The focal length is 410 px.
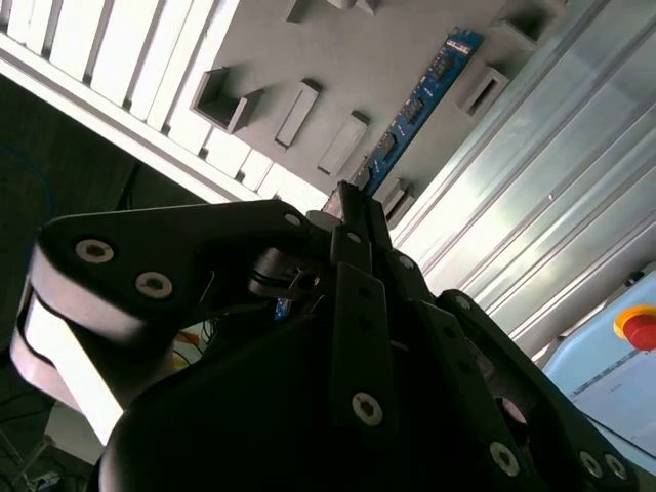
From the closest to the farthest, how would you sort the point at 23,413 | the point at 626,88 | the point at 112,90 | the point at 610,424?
the point at 626,88
the point at 112,90
the point at 610,424
the point at 23,413

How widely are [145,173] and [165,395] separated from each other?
52.76 inches

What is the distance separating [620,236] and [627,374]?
0.434ft

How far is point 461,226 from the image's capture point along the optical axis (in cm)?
36.9

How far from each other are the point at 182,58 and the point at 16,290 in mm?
1752

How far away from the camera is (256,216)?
0.11m

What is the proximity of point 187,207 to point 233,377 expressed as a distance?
0.153 feet

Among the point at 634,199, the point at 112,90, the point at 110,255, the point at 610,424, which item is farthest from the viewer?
the point at 610,424

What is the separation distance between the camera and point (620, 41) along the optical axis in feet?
0.95

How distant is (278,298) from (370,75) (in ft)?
0.83

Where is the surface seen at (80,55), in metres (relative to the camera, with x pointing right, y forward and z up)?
(-0.214, 0.349, 0.163)

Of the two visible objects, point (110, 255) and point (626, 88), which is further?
point (626, 88)

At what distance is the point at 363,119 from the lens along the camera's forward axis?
1.091ft

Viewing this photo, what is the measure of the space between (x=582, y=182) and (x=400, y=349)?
319mm

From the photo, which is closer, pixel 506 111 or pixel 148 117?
pixel 506 111

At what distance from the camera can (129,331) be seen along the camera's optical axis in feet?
0.23

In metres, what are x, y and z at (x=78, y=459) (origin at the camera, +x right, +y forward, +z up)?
(-1.179, 1.904, -1.030)

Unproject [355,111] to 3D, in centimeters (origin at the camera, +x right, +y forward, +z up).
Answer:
(2.3, 33.1, 10.7)

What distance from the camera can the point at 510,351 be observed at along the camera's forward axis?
0.11m

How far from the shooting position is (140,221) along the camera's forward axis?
8.6 centimetres

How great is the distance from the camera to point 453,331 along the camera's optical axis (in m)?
0.10

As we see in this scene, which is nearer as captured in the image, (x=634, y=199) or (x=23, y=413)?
(x=634, y=199)

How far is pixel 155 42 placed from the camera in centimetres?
33.5
